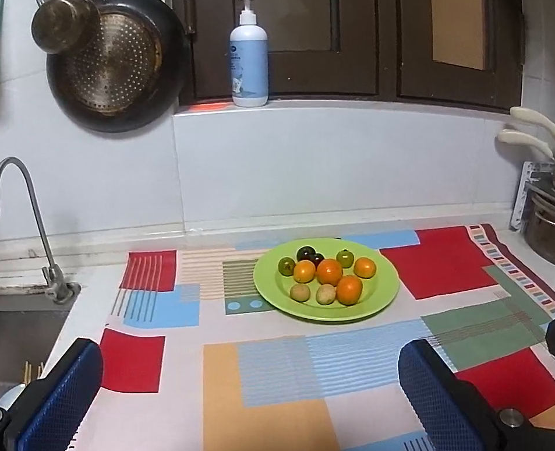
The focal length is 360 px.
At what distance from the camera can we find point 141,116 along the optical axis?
491 millimetres

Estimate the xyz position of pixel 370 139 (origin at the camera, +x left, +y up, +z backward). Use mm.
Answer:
(-162, 149, -594)

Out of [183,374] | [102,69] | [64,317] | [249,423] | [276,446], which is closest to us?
[276,446]

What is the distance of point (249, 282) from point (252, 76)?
32.1 cm

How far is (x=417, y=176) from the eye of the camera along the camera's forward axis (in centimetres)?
63.9

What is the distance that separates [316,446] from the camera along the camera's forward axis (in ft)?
0.946

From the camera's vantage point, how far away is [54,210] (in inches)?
21.51

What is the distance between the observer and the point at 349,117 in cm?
57.2

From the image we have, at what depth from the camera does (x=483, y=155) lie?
0.642 meters

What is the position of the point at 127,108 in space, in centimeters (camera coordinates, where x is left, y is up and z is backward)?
(21.5, 17.3, -47.0)

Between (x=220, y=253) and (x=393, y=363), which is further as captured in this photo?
(x=220, y=253)

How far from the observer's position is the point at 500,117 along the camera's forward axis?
2.067 feet

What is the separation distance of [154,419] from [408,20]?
74.7 cm

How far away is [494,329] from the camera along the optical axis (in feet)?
1.386

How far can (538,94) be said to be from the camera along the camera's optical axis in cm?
61.5

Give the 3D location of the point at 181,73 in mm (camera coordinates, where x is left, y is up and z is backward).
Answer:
(139, 227, -484)

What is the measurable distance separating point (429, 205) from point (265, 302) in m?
0.396

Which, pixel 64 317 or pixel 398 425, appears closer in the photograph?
pixel 398 425

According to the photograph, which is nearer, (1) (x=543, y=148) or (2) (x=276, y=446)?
(2) (x=276, y=446)

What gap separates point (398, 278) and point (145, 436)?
403 mm

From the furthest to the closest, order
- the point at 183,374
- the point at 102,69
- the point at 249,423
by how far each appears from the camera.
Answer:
the point at 102,69 → the point at 183,374 → the point at 249,423

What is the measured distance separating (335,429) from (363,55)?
1.948 ft

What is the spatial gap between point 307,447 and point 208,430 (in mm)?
97
